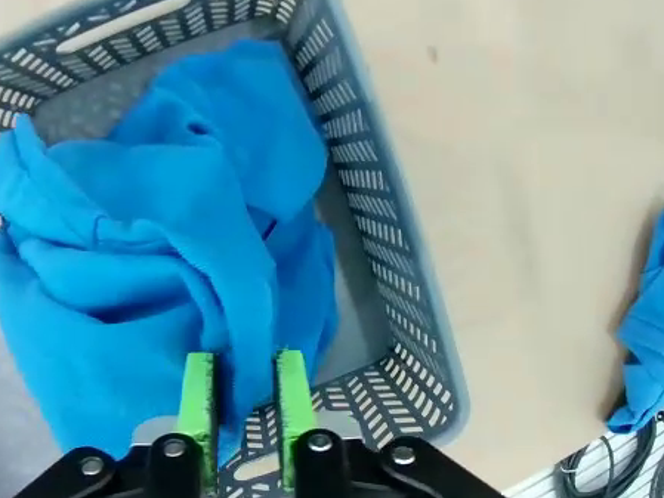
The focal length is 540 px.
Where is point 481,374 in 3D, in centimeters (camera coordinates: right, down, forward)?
(13.1, 10.8, 44.5)

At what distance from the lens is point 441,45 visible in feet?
1.271

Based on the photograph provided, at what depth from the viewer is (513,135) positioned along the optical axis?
0.411 m

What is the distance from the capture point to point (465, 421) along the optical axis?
0.304 m

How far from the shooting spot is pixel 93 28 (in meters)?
0.258

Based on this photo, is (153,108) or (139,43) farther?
(139,43)

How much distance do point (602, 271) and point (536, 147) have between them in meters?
0.135

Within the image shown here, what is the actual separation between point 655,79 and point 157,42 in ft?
1.443

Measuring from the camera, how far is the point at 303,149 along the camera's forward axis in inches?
12.67

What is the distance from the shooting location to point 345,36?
0.252 m

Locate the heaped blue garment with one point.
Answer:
(160, 237)

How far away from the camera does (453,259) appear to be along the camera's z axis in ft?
1.378

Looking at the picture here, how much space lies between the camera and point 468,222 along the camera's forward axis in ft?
1.367

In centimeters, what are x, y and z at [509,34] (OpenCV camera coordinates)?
(14.7, -17.1, 39.5)

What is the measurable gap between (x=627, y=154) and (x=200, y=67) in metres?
0.376

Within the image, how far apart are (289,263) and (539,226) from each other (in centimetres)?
21.6

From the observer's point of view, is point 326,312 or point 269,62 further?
point 326,312
